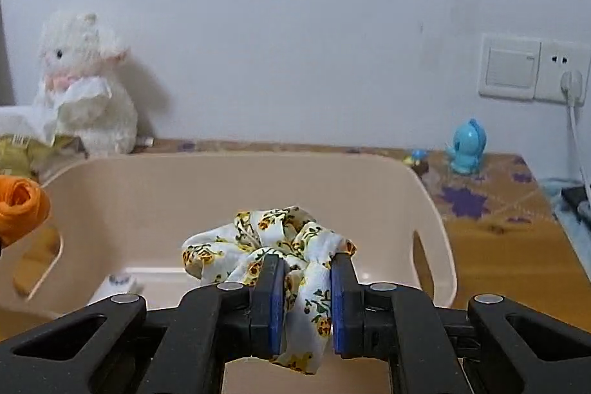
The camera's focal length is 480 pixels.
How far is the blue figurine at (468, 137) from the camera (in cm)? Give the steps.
True span ~ 7.5 cm
Opposite edges: (461, 173), (472, 118)
Apparent span = sqrt((472 - 461)**2 + (173 - 118)**2) = 56 px
Distance from the camera = focal length * true span / apparent span = 480 * 7.5 / 56 = 64.3 cm
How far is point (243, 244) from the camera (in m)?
0.145
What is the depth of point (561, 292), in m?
0.390
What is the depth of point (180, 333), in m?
0.077
